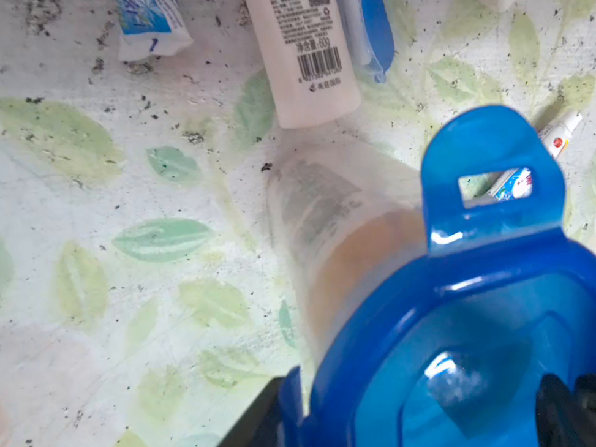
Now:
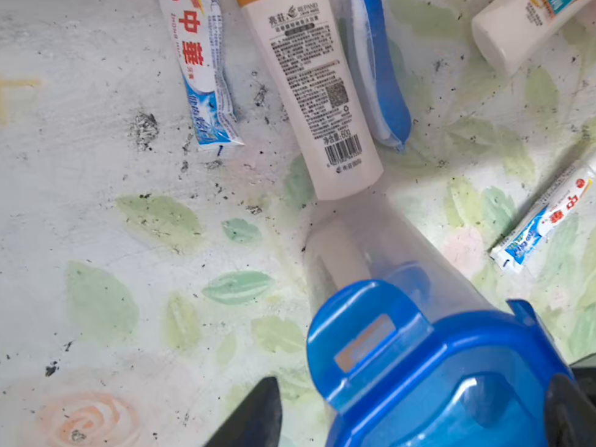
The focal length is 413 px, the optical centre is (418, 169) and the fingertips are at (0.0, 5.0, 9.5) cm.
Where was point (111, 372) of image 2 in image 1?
out of view
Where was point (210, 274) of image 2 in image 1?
[126, 218]
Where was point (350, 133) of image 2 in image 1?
[329, 43]
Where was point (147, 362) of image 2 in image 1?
[23, 339]
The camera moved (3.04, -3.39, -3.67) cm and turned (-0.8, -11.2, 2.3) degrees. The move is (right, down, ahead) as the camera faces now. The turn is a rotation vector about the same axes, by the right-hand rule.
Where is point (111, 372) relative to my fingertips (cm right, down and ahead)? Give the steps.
Match in image 1: out of view, so can't triangulate
Estimated depth ≈ 22.5 cm
Right of the camera ≈ -16.7 cm
Down from the camera ≈ 10.4 cm
Offset = (right, down, depth) − fingertips = (-16.7, 10.4, 22.5) − (0.0, 5.0, 9.5) = (-16.7, 5.4, 13.0) cm
Would the fingertips close on that exact spot? no
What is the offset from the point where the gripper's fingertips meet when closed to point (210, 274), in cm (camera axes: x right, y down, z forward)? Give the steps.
Match in image 1: (126, 218)
Lens distortion: small, but non-square pixels can throw off triangulation
Estimated depth ≈ 23.2 cm
Right of the camera ≈ -11.7 cm
Down from the camera ≈ 5.5 cm
Offset = (right, down, depth) − fingertips = (-11.7, 5.5, 23.2) − (0.0, 5.0, 9.5) = (-11.7, 0.5, 13.7) cm
Would the fingertips close on that exact spot? no
